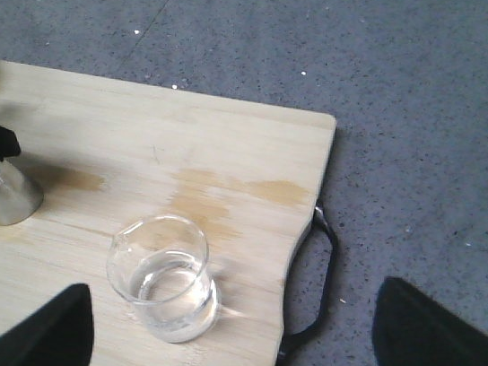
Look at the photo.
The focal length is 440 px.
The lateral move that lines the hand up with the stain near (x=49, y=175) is 14 cm to the left.
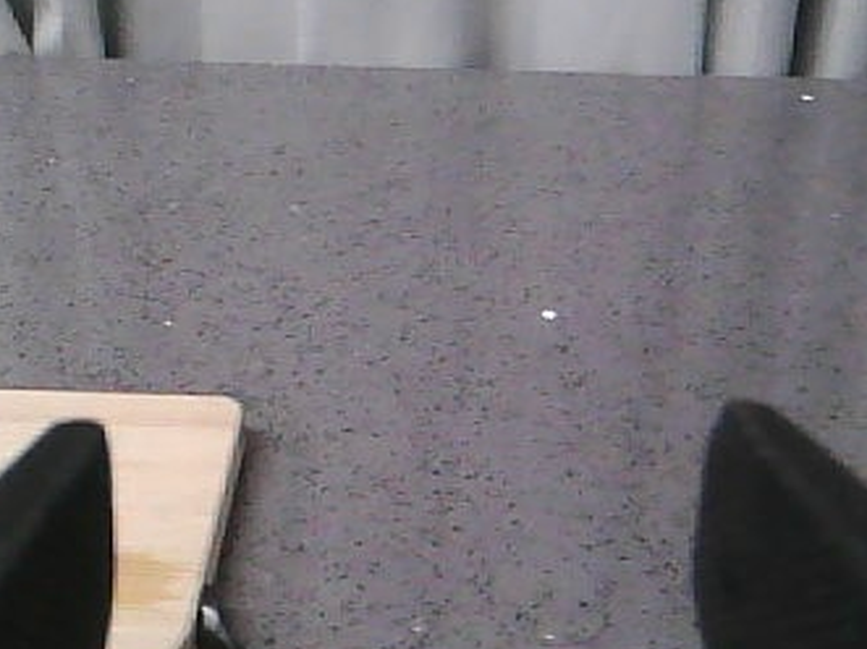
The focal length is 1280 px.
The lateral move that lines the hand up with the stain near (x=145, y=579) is 8 cm to the left.
